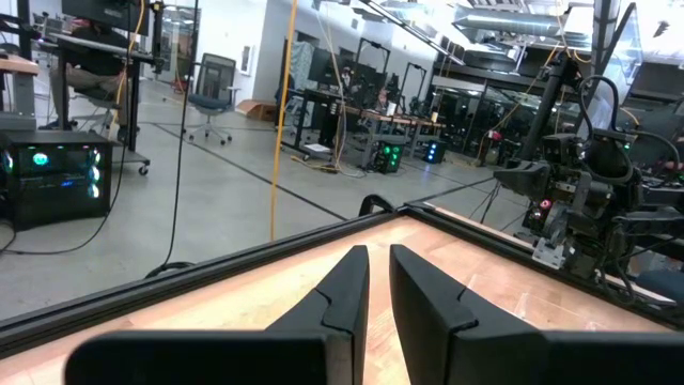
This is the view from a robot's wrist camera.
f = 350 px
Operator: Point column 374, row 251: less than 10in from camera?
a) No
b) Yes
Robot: a
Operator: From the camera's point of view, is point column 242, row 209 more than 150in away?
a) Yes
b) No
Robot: b
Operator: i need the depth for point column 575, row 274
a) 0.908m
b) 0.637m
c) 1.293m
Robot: b
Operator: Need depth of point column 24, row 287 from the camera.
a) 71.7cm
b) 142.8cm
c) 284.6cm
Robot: b
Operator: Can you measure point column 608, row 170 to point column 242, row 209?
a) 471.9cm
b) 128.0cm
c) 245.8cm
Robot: c
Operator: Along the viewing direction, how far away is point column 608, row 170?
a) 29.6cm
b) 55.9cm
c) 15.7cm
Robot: b
